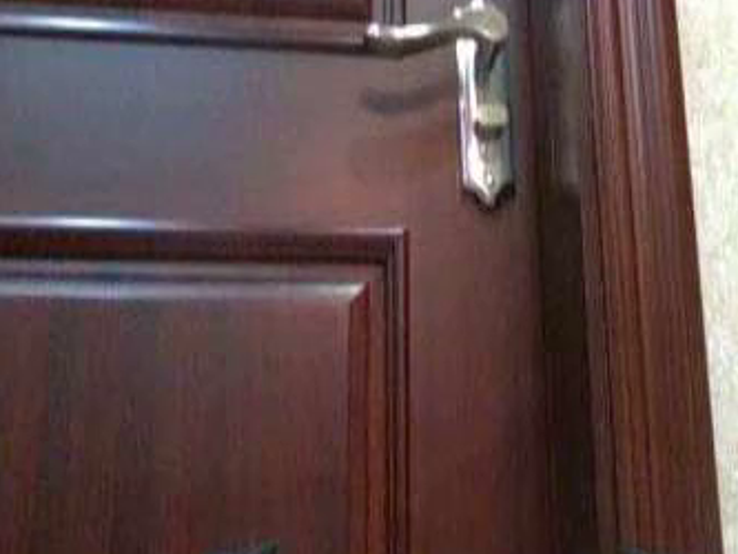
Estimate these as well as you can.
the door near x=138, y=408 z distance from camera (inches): 21.4
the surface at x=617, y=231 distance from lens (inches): 19.0
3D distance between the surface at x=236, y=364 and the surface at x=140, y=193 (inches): 5.0
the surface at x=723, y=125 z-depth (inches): 20.2
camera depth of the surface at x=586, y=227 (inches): 19.8
